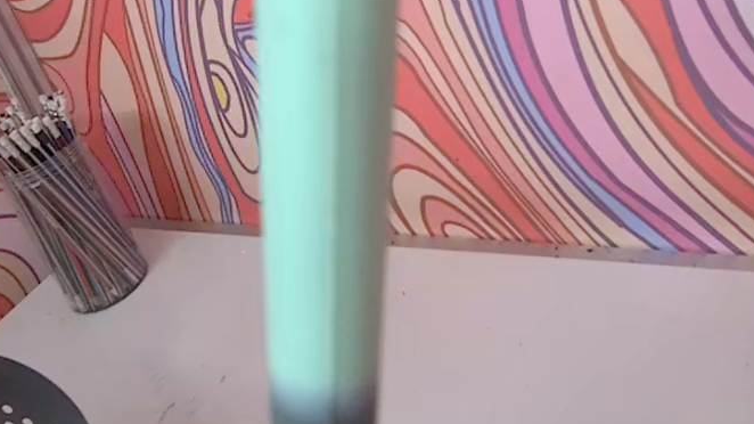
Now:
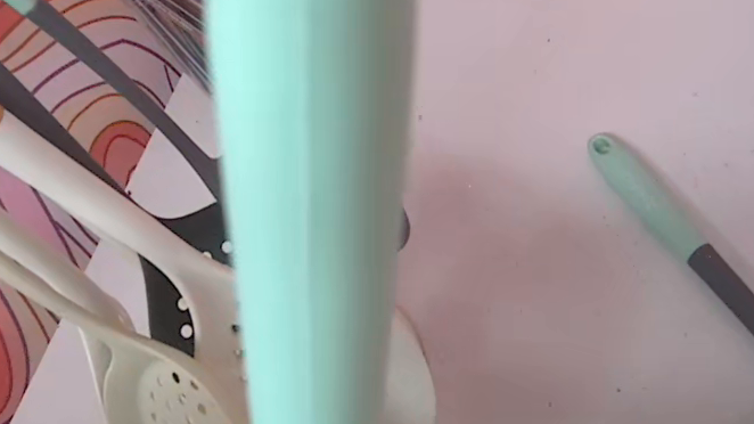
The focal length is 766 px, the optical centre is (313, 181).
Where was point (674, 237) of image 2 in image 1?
out of view
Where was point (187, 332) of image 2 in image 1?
out of view
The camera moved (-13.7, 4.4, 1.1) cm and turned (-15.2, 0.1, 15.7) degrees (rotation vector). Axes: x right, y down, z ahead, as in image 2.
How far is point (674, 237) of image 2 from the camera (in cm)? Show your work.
Match in image 1: out of view, so can't triangulate
Depth by eye: about 42.7 cm
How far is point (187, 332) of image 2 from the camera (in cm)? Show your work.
Match in image 1: out of view, so can't triangulate
Depth by eye: about 35.2 cm
